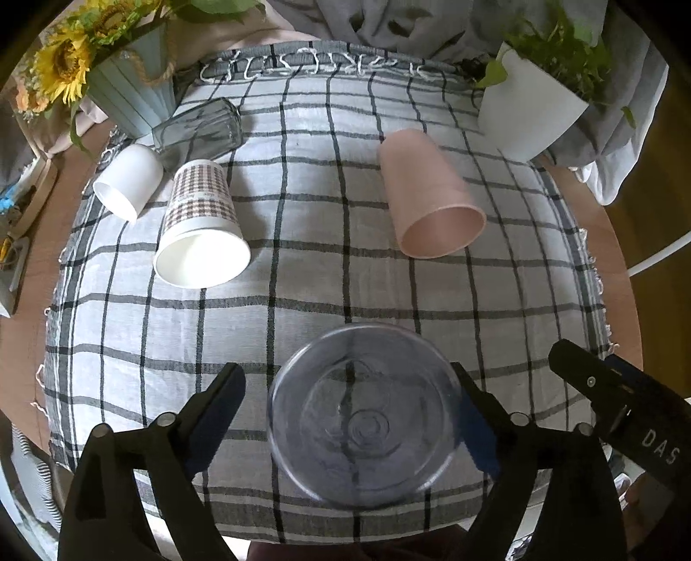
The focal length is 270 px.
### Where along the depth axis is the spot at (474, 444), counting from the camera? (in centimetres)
7.1 centimetres

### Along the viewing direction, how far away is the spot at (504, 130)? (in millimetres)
265 millimetres

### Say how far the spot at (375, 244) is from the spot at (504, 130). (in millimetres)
271 millimetres

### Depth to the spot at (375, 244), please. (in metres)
0.226 metres

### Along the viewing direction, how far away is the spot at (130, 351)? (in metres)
0.178 metres

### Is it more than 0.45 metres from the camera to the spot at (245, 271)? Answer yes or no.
no

